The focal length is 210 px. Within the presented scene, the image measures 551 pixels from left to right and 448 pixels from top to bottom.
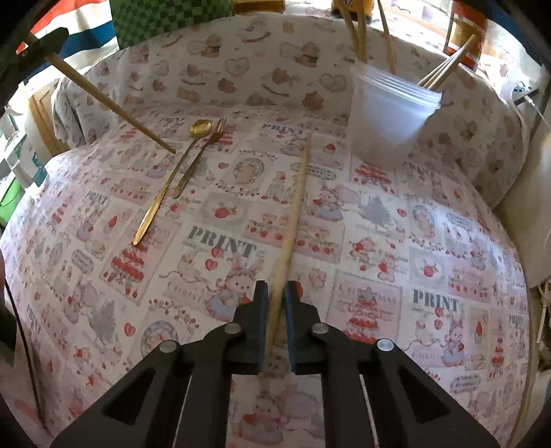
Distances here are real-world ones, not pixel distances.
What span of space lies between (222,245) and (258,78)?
0.240 meters

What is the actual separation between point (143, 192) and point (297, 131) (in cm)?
18.7

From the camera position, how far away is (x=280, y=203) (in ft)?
0.560

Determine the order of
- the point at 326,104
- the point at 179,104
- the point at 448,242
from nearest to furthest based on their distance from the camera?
the point at 448,242 → the point at 326,104 → the point at 179,104

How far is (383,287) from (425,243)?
6.6cm

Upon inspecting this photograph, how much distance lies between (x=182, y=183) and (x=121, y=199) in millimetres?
73

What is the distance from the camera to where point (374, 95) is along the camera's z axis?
0.142 m

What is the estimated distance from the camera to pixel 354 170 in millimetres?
197

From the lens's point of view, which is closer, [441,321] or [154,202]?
[441,321]

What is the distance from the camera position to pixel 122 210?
16.6 cm

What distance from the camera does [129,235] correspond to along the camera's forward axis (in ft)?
0.496

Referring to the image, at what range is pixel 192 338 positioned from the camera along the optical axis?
4.41 inches

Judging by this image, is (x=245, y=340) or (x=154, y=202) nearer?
(x=245, y=340)

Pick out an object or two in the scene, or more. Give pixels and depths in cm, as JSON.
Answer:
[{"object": "gold spoon", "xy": [168, 183], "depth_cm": 18.4}, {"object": "white cup", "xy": [390, 121], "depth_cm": 15.4}]

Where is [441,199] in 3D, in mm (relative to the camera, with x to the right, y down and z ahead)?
(188, -38, 183)

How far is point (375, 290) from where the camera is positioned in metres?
0.131

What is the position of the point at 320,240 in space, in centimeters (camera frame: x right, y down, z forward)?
(3.2, 0.6, 15.2)

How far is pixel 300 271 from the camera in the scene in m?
0.139
